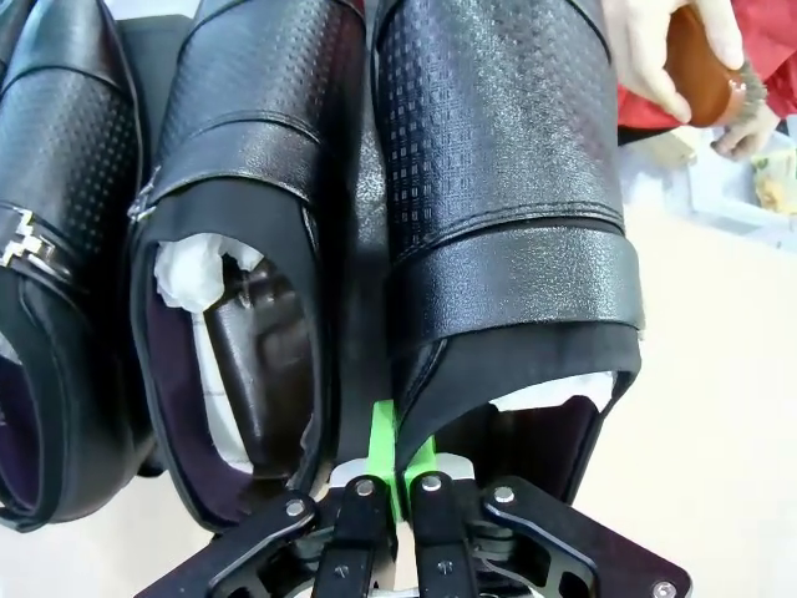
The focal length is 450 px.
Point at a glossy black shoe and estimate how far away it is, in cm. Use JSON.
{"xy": [513, 287], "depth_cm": 10.0}
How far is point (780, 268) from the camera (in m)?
0.325
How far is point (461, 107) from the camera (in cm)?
10.9
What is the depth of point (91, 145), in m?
0.153
